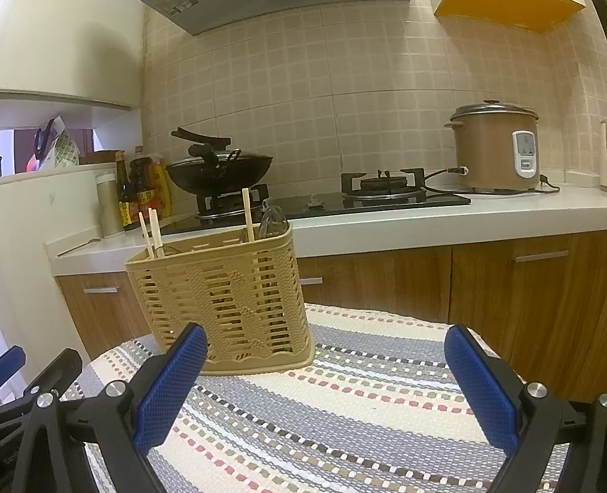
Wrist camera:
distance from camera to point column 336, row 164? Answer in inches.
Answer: Point column 336, row 164 sits 39.6 inches from the camera.
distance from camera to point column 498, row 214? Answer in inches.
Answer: Point column 498, row 214 sits 16.3 inches from the camera.
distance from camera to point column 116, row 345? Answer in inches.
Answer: Point column 116, row 345 sits 25.5 inches from the camera.
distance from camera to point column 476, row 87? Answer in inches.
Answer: Point column 476, row 87 sits 32.9 inches from the camera.
